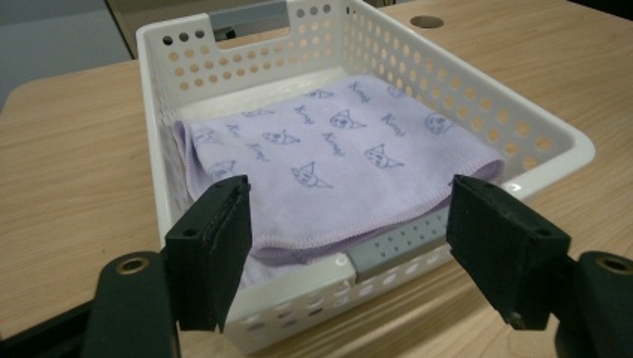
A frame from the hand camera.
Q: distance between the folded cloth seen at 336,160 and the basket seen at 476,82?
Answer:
0.107 m
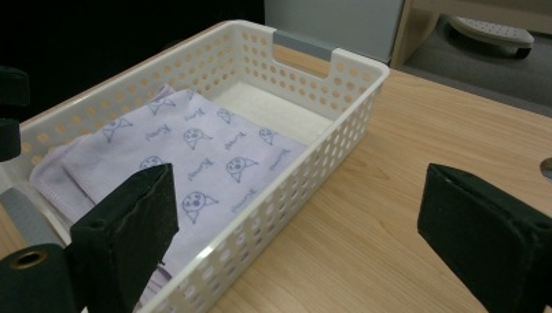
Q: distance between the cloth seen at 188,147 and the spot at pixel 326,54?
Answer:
0.167 m
